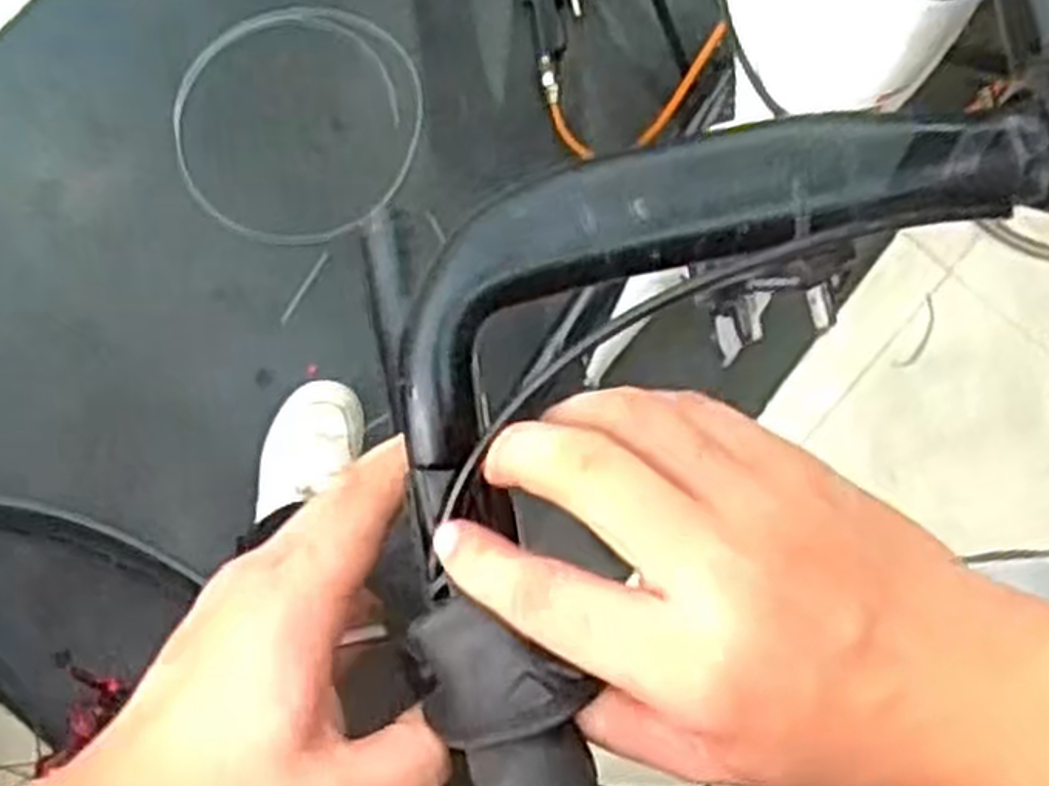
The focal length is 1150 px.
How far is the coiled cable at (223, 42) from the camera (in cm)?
142.2
